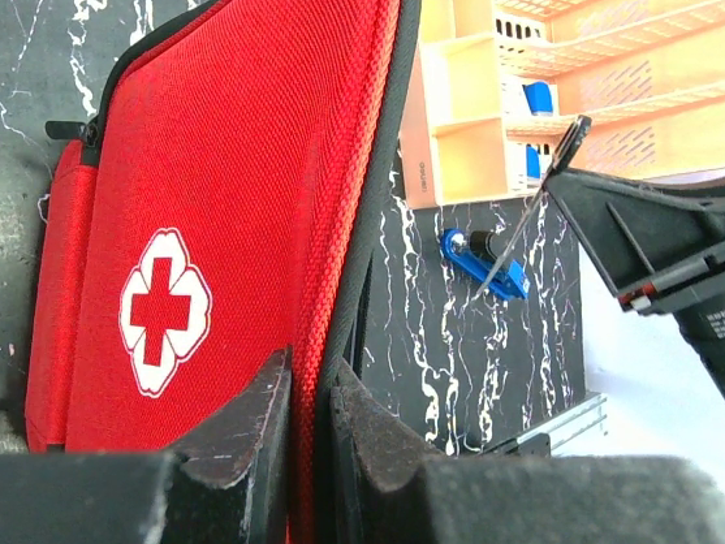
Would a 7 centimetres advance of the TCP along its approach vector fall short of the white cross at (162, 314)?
no
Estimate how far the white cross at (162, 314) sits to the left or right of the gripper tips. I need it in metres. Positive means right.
-0.057
